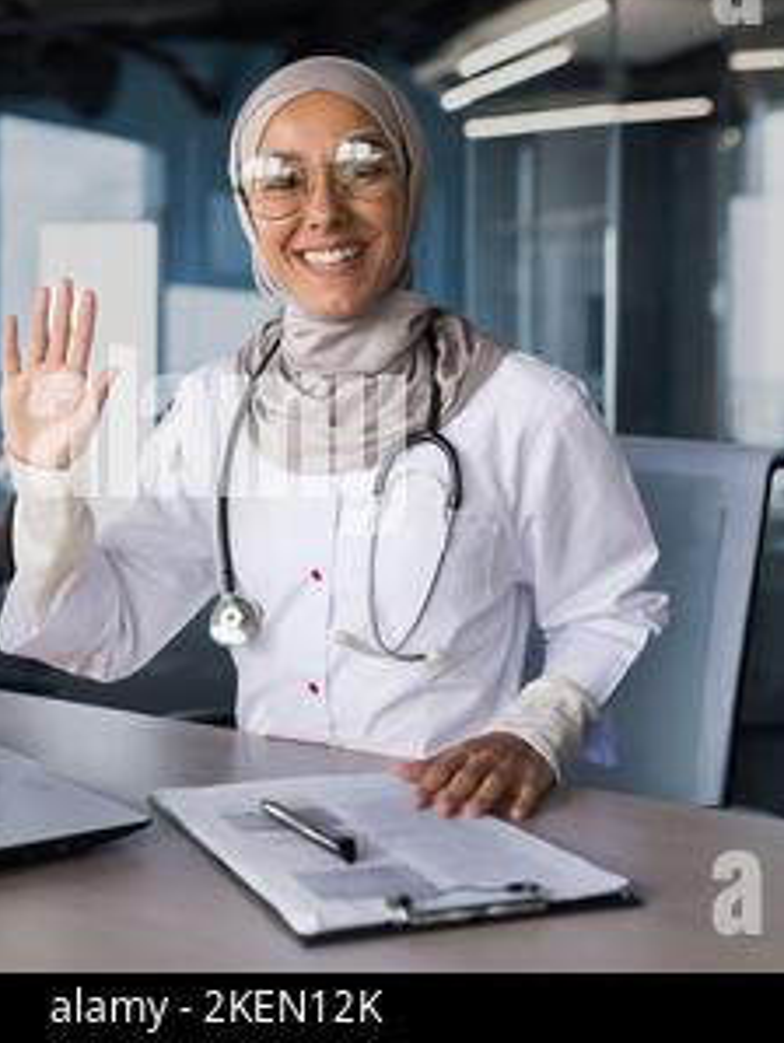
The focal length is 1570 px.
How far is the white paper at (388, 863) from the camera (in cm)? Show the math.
Edge pixels: (155, 795), (633, 895)
Real size across the view ≈ 29.1 cm
Size in pixels = √((633 - 155)² + (895 - 795)²) = 488 px
Depth = focal length · real size / size in pixels = 1570 · 29.1 / 488 = 93.6 cm
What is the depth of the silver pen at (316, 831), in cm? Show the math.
Edge pixels: (262, 799), (359, 857)
Real size across the view ≈ 7.0 cm
Size in pixels = √((359 - 262)² + (857 - 799)²) = 113 px
Depth = focal length · real size / size in pixels = 1570 · 7.0 / 113 = 97.3 cm
